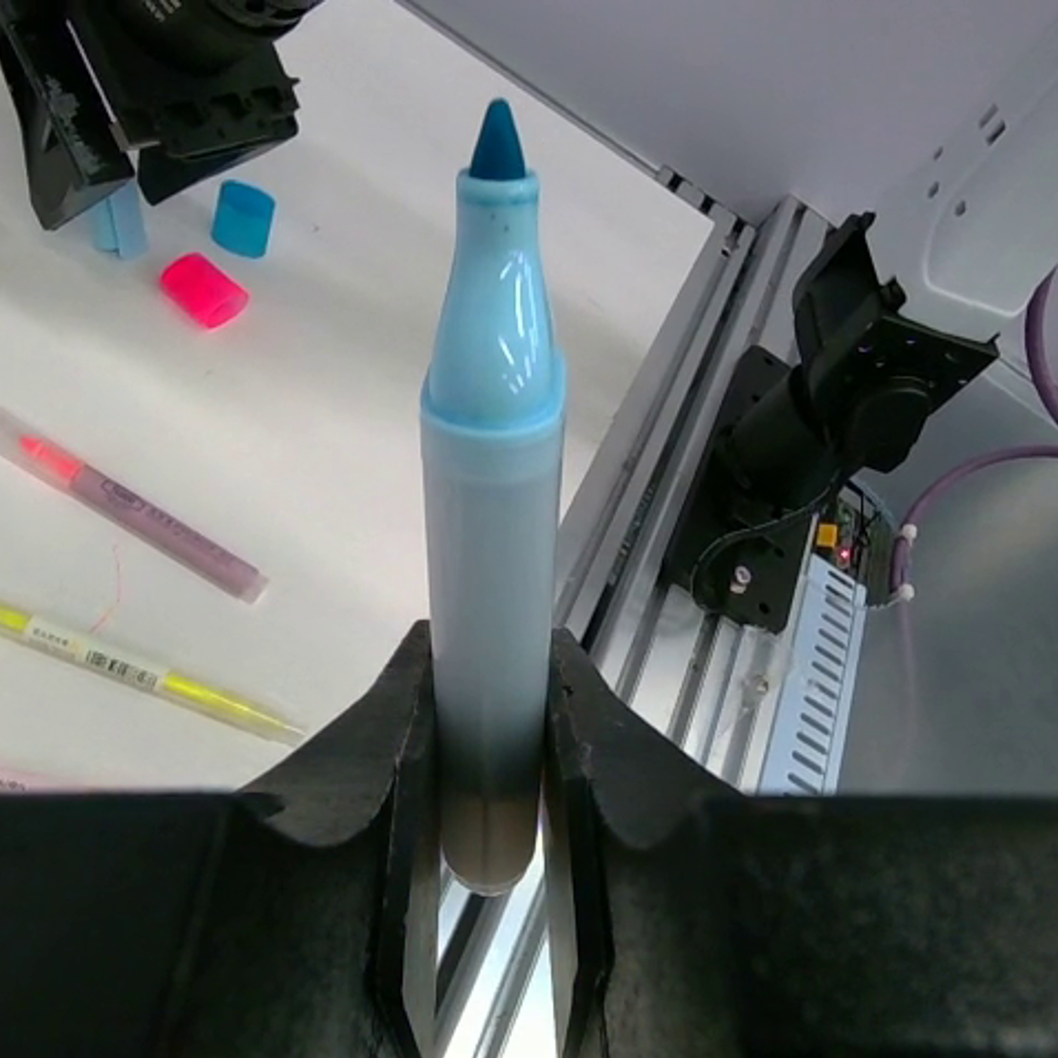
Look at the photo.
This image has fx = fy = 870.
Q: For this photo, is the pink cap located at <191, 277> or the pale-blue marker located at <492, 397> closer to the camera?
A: The pale-blue marker
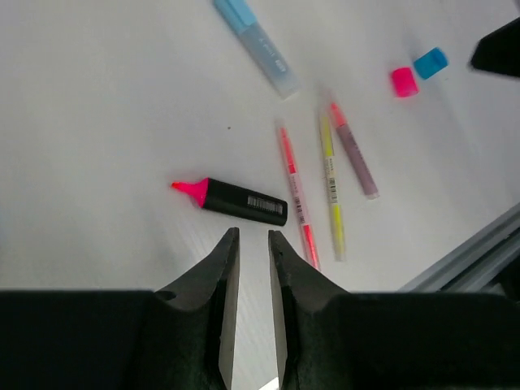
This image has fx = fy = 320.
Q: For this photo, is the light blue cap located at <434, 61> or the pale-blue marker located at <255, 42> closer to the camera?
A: The pale-blue marker
